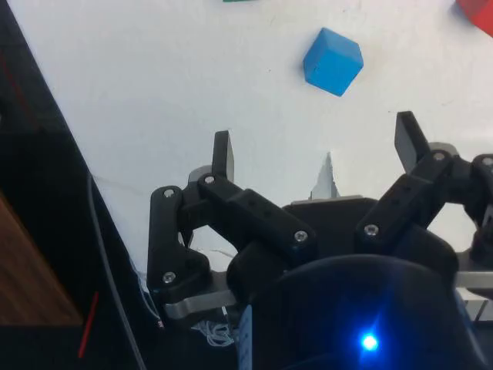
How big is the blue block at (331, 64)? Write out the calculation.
True span ≈ 6.4 cm
Endpoints: (320, 88), (345, 38)
Span in the image = √((345 − 320)² + (88 − 38)²) = 56 px
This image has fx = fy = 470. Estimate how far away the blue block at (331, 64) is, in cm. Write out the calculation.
Depth = focal length × true span ÷ span in the image = 470 × 6.4 ÷ 56 = 53.7 cm
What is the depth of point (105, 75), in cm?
60.6
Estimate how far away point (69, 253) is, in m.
1.395
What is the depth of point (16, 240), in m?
0.914
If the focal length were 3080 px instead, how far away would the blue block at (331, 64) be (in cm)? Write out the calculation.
Depth = focal length × true span ÷ span in the image = 3080 × 6.4 ÷ 56 = 352.0 cm
